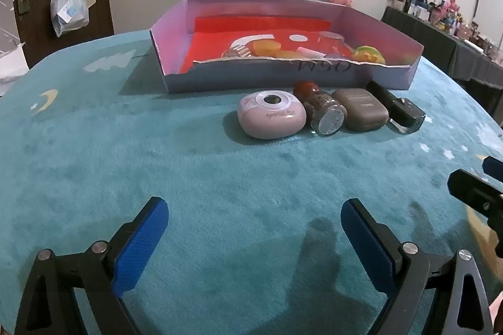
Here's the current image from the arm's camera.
### If the black square-based bottle seen at x=398, y=109 gets towed away from the middle of the image, which side goes last, right or left?
Left.

### The arm must reach the red cap seen at x=306, y=89, starting from the black square-based bottle seen at x=398, y=109; which direction across the image is that, left or right?
Left.

